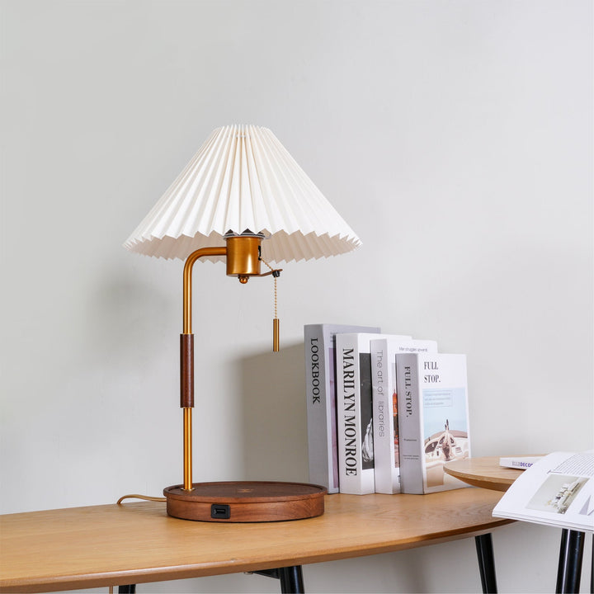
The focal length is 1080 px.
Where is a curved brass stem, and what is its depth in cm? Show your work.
Position in the image: (191, 363)
Edges: (185, 488), (196, 251)
Size in pixels = √((196 − 185)² + (488 − 251)²) = 237 px
Physical size ≈ 30.4 cm
Distance = focal length × physical size ÷ size in pixels = 1080 × 30.4 ÷ 237 = 138.5 cm
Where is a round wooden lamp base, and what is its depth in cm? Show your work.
Position in the image: (246, 501)
Edges: (167, 502), (323, 501)
Size in pixels = √((323 − 167)² + (502 − 501)²) = 156 px
Physical size ≈ 18.8 cm
Distance = focal length × physical size ÷ size in pixels = 1080 × 18.8 ÷ 156 = 130.2 cm
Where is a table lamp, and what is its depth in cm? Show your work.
Position in the image: (242, 234)
Edges: (233, 518), (242, 125)
Size in pixels = √((242 − 233)² + (518 − 125)²) = 393 px
Physical size ≈ 49.1 cm
Distance = focal length × physical size ÷ size in pixels = 1080 × 49.1 ÷ 393 = 134.9 cm
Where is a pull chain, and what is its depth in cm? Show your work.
Position in the image: (275, 318)
Edges: (265, 260), (277, 351)
Size in pixels = √((277 − 265)² + (351 − 260)²) = 92 px
Physical size ≈ 12.2 cm
Distance = focal length × physical size ÷ size in pixels = 1080 × 12.2 ÷ 92 = 143.2 cm
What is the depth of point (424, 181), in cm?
175.6
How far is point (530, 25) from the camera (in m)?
1.765
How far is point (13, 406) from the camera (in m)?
1.639
